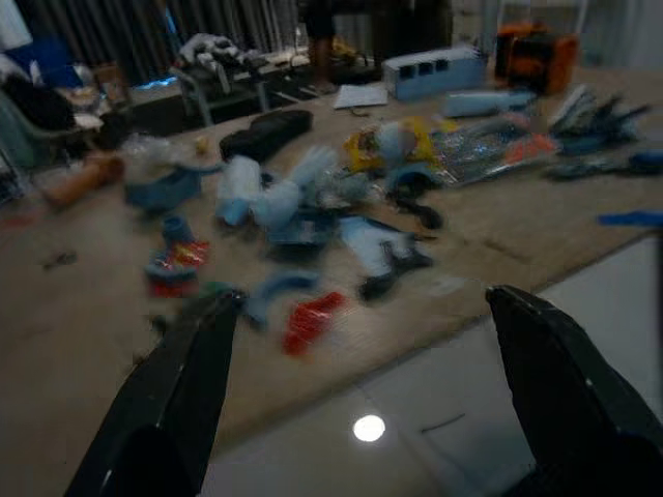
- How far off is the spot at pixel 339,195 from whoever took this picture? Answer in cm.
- 46.9 cm.
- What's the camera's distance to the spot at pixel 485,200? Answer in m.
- 0.450 m.
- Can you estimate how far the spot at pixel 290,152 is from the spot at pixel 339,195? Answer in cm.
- 24.2 cm.
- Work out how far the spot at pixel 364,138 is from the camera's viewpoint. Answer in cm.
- 52.9 cm.
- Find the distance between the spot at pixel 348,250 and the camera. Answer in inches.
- 16.3 in.
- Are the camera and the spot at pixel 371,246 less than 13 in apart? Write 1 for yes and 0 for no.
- 0
